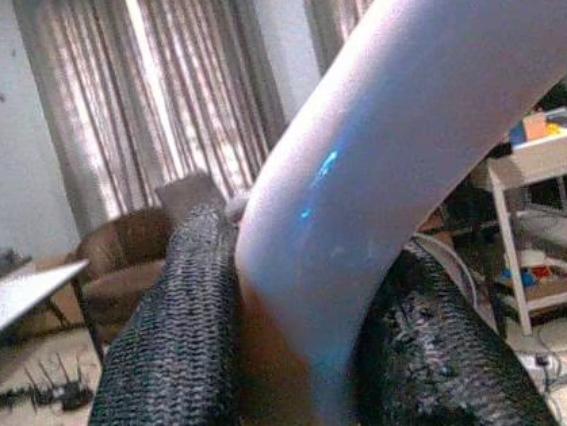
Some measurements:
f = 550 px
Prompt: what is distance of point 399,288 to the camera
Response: Maybe 7.2 centimeters.

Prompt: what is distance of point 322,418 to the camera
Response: Maybe 7.9 centimeters.

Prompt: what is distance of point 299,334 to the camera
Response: Maybe 7.4 centimeters.

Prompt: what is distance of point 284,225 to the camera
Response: Maybe 7.1 centimeters.

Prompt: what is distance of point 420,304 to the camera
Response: Maybe 6.9 centimeters.

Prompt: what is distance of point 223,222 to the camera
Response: Maybe 8.7 centimeters.

